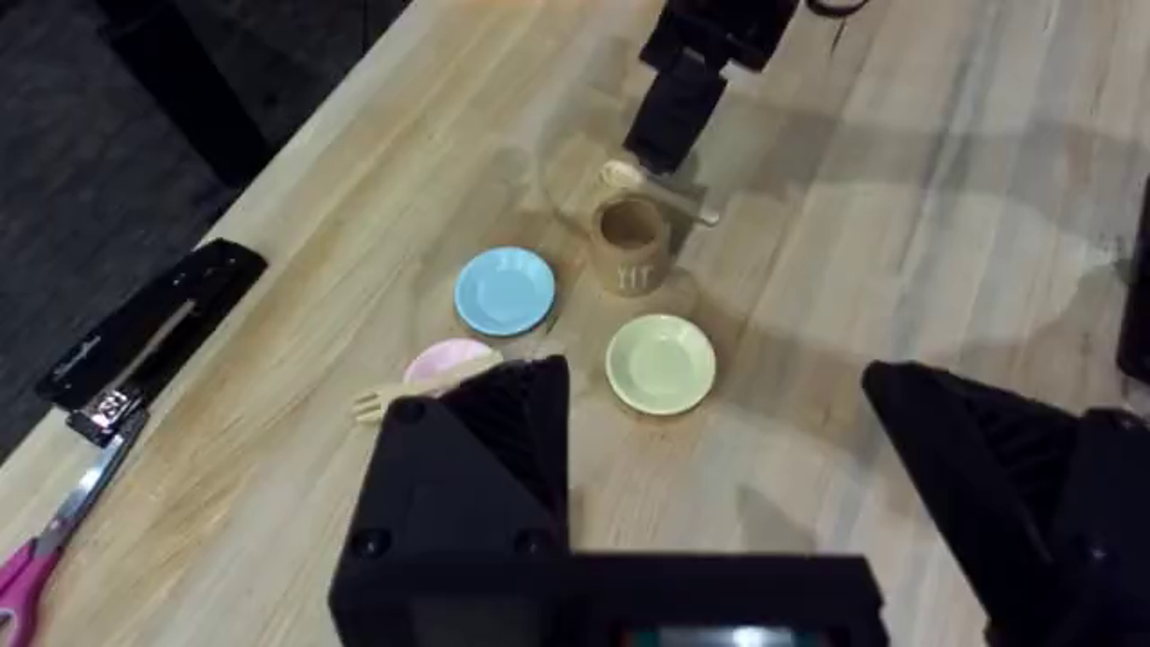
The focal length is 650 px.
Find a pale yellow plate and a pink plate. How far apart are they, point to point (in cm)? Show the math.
Pale yellow plate: at (660, 351), depth ≈ 48.9 cm
Pink plate: at (453, 351), depth ≈ 49.4 cm
Difference across the image ≈ 15.5 cm
Depth difference = 49.4 − 48.9 = 0.5 cm
Distance = √(difference across the image² + depth difference²) = √(15.5² + 0.5²) = 15.5 cm
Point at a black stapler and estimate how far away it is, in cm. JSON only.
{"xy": [114, 371], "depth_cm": 46.8}
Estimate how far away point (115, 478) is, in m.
0.475
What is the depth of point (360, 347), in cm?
51.1
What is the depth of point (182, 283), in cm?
50.7
